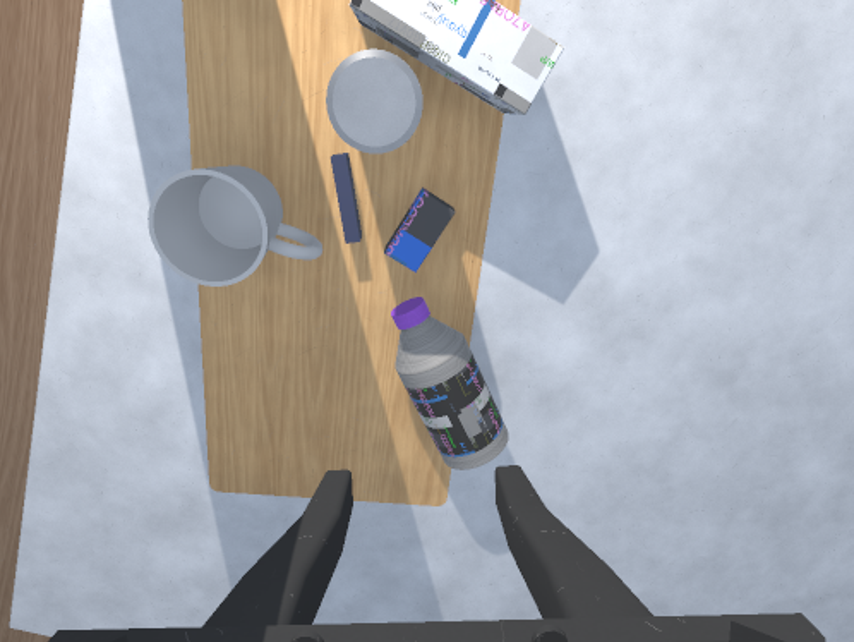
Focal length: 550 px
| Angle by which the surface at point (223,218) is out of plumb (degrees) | 90° |
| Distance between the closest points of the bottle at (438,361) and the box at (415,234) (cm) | 2.1cm |
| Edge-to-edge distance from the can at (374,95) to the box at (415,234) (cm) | 4.3cm |
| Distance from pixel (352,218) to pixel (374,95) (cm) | 14.5cm |
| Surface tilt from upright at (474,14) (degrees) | 90° |
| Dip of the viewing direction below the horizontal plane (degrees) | 68° |
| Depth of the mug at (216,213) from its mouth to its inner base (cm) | 7.3cm |
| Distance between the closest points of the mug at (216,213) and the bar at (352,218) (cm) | 2.0cm |
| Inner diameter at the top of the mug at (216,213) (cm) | 7.4cm |
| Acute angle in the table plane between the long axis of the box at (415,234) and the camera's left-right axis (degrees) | 57° |
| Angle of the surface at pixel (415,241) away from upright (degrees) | 90° |
